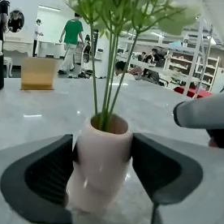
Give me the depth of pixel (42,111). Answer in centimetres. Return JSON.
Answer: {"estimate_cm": 29.2}
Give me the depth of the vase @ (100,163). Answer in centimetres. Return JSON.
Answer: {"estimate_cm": 9.3}
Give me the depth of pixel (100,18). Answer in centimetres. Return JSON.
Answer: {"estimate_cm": 7.9}
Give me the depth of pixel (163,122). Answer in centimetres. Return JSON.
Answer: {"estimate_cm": 38.2}
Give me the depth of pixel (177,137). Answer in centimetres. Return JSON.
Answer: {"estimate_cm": 32.0}
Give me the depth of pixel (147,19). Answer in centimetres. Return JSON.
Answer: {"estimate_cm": 8.4}
